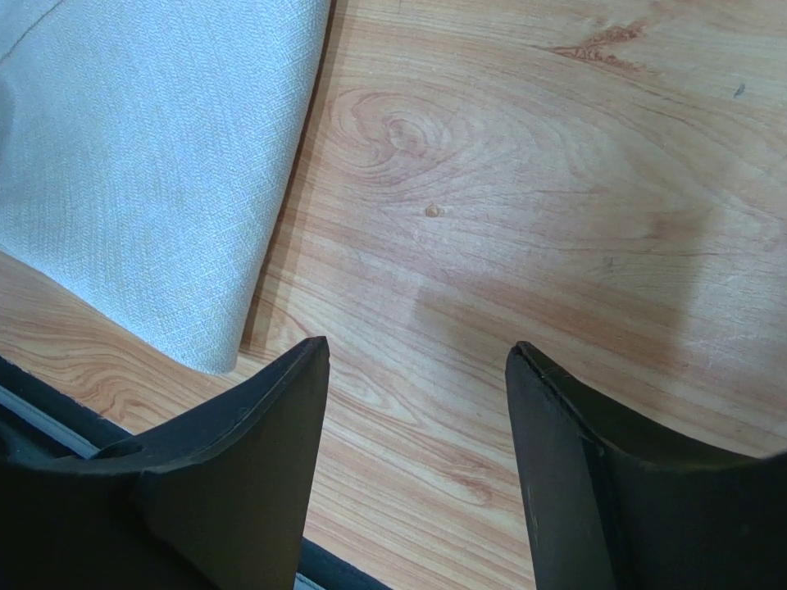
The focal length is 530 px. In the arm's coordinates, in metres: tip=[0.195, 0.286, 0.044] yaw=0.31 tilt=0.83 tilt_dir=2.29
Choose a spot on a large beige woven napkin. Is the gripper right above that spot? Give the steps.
Large beige woven napkin: pixel (108, 170)
Going straight down, the gripper lands at: (453, 332)
Offset right in the image: about -0.143 m
Offset up in the image: about 0.058 m
Image right, in the arm's axes = (cos(yaw), sin(yaw)) = (cos(0.31), sin(0.31)) = (0.952, 0.305)
Image up, in the arm's axes = (-sin(yaw), cos(yaw)) = (-0.305, 0.952)
Move = offset right * image right + offset up * image up = -0.143 * (0.952, 0.305) + 0.058 * (-0.305, 0.952) = (-0.154, 0.012) m
Goal = tip + move = (0.195, 0.286) + (-0.154, 0.012) = (0.041, 0.298) m
Distance to move = sqrt((-0.154)^2 + 0.012^2) = 0.154 m
Lined up (within 0.02 m)? 0.154 >= 0.02, so no
